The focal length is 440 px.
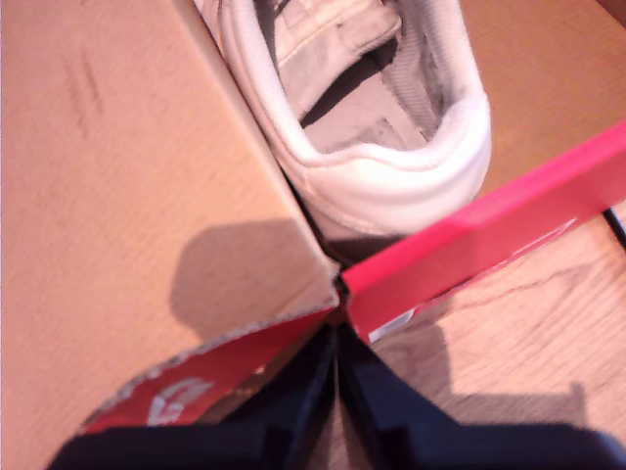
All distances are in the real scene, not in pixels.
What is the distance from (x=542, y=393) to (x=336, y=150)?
0.145 meters

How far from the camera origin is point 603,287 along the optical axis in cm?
21.1

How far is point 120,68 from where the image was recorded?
0.139 meters

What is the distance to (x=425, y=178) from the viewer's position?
0.126 meters

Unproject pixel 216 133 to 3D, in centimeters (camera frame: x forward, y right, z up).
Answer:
(11.6, -2.8, 2.9)

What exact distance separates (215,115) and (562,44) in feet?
0.690

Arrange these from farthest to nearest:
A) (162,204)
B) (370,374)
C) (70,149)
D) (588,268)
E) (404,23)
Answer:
(588,268), (404,23), (70,149), (162,204), (370,374)

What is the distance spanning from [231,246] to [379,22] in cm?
12.9

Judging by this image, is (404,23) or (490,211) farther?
(404,23)

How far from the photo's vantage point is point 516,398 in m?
0.199

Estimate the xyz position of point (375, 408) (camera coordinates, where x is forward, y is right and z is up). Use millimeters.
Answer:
(83, 10, -31)

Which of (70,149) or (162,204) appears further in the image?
(70,149)

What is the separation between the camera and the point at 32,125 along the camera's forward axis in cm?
16.6

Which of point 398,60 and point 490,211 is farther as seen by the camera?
point 398,60

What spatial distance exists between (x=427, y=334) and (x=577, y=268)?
79 millimetres

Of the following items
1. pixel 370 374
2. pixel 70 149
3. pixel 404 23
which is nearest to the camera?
pixel 370 374

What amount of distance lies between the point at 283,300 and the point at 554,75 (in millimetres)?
208

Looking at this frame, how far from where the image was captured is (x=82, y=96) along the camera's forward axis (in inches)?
5.86

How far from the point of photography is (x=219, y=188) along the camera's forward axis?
0.376 feet

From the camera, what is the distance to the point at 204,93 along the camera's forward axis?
0.391 feet

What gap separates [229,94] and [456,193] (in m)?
0.072

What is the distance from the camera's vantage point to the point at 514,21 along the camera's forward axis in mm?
245

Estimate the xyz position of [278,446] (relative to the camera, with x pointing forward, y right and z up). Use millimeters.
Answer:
(63, -7, -29)
